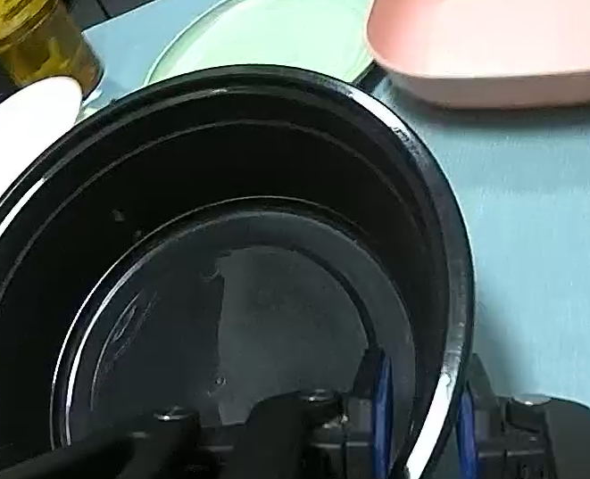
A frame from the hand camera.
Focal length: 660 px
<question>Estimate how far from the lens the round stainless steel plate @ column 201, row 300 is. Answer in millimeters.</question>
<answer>No round stainless steel plate visible.</answer>
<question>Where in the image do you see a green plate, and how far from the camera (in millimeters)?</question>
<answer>column 264, row 17, 362 millimetres</answer>
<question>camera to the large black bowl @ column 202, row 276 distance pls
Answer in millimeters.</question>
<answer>About 193 millimetres.</answer>
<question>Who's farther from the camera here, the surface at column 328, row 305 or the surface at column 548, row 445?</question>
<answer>The surface at column 328, row 305.</answer>
